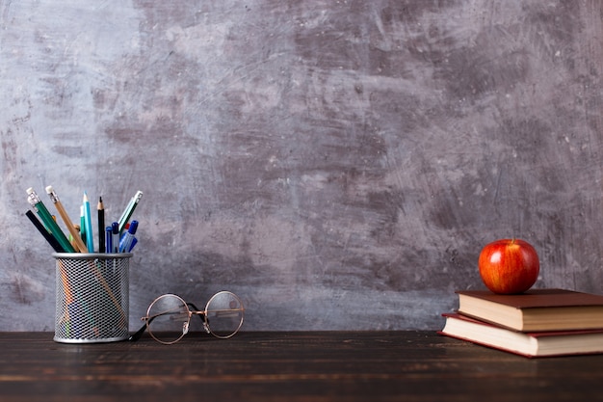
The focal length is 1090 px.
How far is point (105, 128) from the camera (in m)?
1.345
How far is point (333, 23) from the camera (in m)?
1.365
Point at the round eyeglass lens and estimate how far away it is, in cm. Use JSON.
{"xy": [168, 318], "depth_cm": 126.2}
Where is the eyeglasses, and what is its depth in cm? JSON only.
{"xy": [181, 312], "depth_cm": 125.5}
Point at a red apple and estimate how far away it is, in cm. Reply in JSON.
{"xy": [509, 266], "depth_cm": 124.0}
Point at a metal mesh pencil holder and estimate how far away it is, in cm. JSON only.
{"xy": [91, 297], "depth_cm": 122.6}
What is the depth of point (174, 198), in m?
1.344
